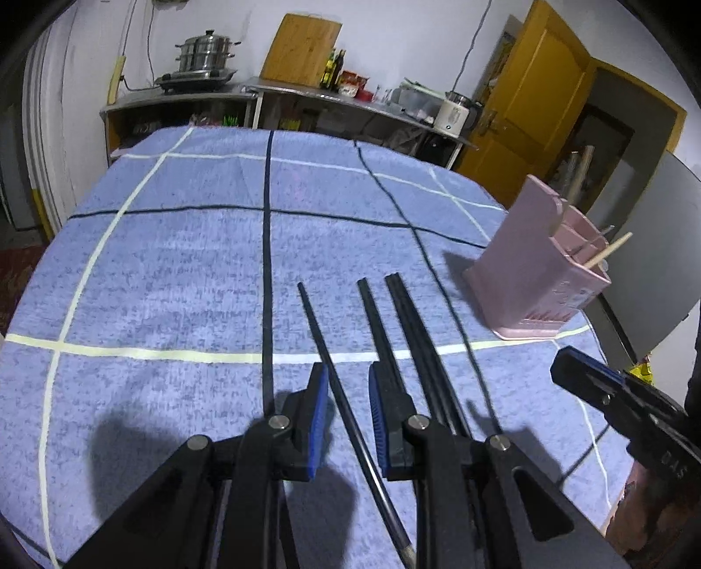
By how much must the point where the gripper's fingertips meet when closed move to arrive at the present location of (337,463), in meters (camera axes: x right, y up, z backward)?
(-0.005, -0.056, -0.001)

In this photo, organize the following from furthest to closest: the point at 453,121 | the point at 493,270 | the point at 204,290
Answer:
the point at 453,121, the point at 493,270, the point at 204,290

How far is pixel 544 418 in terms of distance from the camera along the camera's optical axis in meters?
0.186

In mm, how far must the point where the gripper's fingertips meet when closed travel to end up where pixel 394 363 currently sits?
67

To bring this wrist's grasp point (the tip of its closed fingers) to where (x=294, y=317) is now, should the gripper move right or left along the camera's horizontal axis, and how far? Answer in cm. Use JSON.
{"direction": "left", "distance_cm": 3.6}

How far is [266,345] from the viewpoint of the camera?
0.167 m

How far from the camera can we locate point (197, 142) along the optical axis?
33.1 centimetres

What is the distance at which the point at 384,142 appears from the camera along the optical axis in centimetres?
138.2

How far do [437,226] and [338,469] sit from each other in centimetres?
31.4

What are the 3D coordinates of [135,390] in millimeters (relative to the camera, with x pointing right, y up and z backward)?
(-125, -53, -117)

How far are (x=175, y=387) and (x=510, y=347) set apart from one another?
0.928 feet

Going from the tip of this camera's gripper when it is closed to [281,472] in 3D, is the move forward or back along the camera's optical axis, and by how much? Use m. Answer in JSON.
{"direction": "back", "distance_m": 0.067}

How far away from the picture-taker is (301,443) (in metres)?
0.071

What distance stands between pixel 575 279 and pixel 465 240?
0.182 m

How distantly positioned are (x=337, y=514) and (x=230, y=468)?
8.7 centimetres

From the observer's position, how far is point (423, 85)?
120.1 centimetres

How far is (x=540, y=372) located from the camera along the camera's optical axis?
0.223 m

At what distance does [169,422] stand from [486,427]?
21.3 cm

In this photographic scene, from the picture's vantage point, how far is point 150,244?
18.3 cm

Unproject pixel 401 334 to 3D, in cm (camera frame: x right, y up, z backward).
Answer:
(4.3, -2.6, -20.6)

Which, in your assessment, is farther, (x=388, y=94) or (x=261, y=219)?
(x=388, y=94)

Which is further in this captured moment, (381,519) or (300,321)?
(300,321)

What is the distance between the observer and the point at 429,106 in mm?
1131

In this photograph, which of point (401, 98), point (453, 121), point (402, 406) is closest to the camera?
point (402, 406)

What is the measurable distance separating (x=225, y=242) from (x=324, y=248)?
0.293 ft

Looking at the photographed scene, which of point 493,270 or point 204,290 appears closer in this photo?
point 204,290

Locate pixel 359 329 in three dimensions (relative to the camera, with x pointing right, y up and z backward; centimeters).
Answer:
(1.0, -2.1, -19.7)
